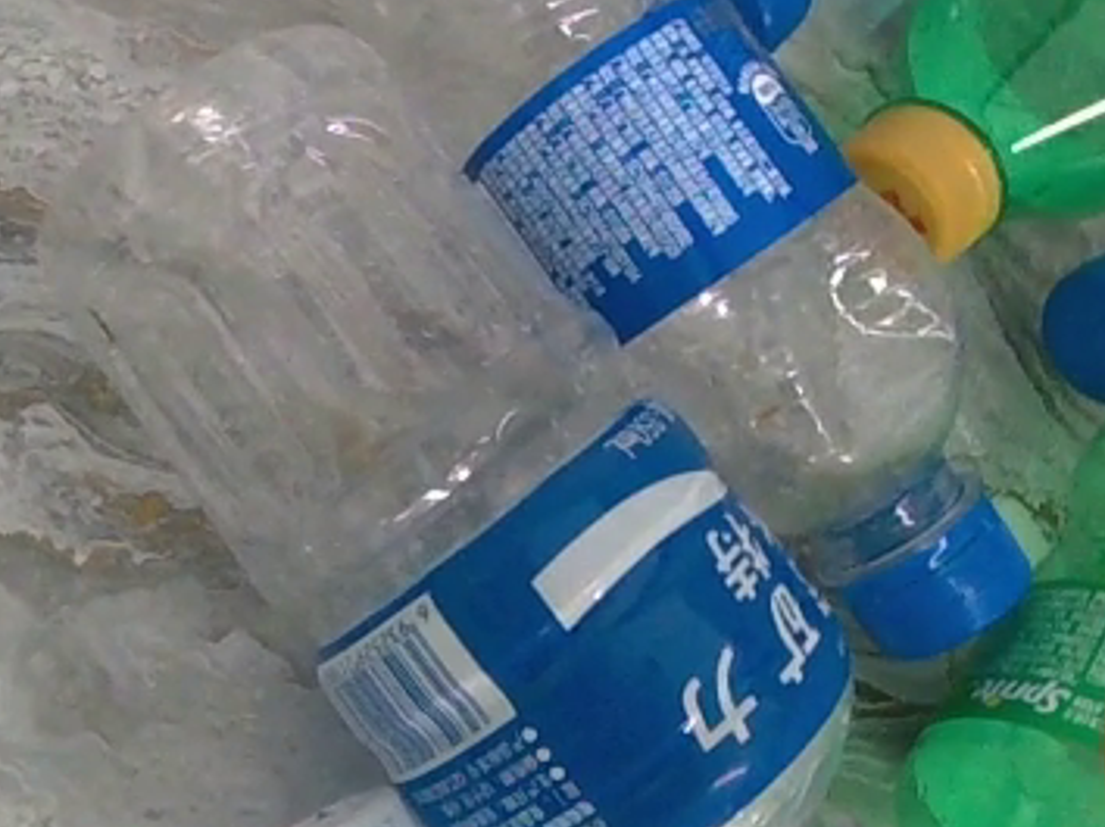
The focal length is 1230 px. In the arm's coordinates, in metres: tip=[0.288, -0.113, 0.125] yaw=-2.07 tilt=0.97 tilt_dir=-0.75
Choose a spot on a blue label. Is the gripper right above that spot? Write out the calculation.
Blue label: at (585, 694)
Spot straight below the gripper: (237, 798)
Gap right in the image ~ 0.031 m
Gap up in the image ~ 0.009 m
Image right, in the arm's axes = (cos(yaw), sin(yaw)) = (cos(-2.07), sin(-2.07)) = (-0.479, -0.878)
Image up, in the arm's axes = (-sin(yaw), cos(yaw)) = (0.878, -0.479)
Move = gap right * image right + gap up * image up = 0.031 * (-0.479, -0.878) + 0.009 * (0.878, -0.479) = (-0.007, -0.032) m
Target = tip + move = (0.288, -0.113) + (-0.007, -0.032) = (0.281, -0.145) m
Distance to move = sqrt((-0.007)**2 + (-0.032)**2) = 0.033 m
Lined up (within 0.02 m)? 0.033 >= 0.02, so no
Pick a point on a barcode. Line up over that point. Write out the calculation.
Barcode: at (410, 688)
Spot straight below the gripper: (237, 798)
Gap right in the image ~ 0.013 m
Gap up in the image ~ 0.010 m
Image right, in the arm's axes = (cos(yaw), sin(yaw)) = (cos(-2.07), sin(-2.07)) = (-0.479, -0.878)
Image up, in the arm's axes = (-sin(yaw), cos(yaw)) = (0.878, -0.479)
Move = gap right * image right + gap up * image up = 0.013 * (-0.479, -0.878) + 0.010 * (0.878, -0.479) = (0.003, -0.016) m
Target = tip + move = (0.288, -0.113) + (0.003, -0.016) = (0.291, -0.129) m
Distance to move = sqrt(0.003**2 + (-0.016)**2) = 0.016 m
Lined up before moving (within 0.02 m)? 0.016 < 0.02, so yes
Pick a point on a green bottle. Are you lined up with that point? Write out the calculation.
Green bottle: at (1069, 60)
Spot straight below the gripper: (237, 798)
Gap right in the image ~ 0.138 m
Gap up in the image ~ 0.131 m
Image right, in the arm's axes = (cos(yaw), sin(yaw)) = (cos(-2.07), sin(-2.07)) = (-0.479, -0.878)
Image up, in the arm's axes = (-sin(yaw), cos(yaw)) = (0.878, -0.479)
Move = gap right * image right + gap up * image up = 0.138 * (-0.479, -0.878) + 0.131 * (0.878, -0.479) = (0.049, -0.184) m
Target = tip + move = (0.288, -0.113) + (0.049, -0.184) = (0.337, -0.297) m
Distance to move = sqrt(0.049**2 + (-0.184)**2) = 0.190 m
Lined up (within 0.02 m)? 0.190 >= 0.02, so no
